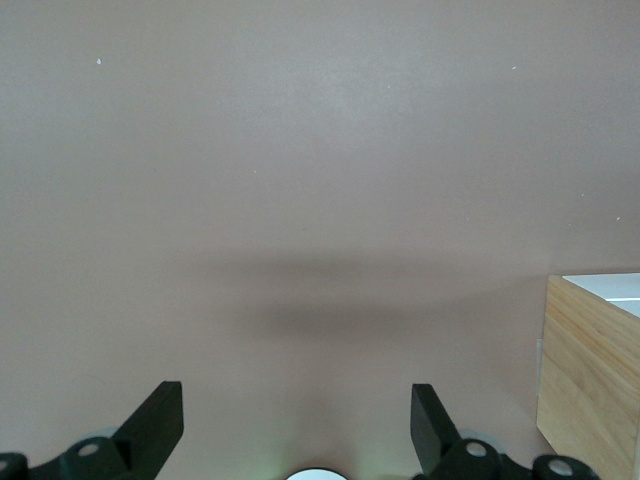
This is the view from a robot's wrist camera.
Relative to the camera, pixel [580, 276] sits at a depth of 0.563 m.
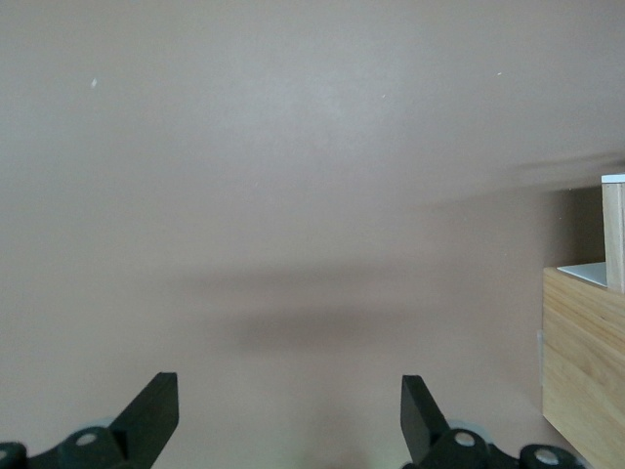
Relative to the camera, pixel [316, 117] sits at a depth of 0.538 m.
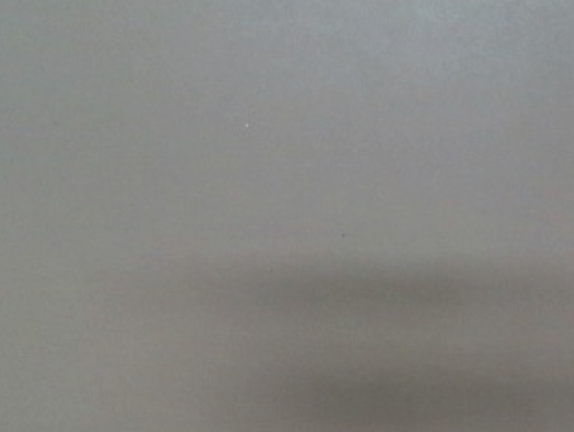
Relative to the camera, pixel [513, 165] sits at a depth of 0.520 m.
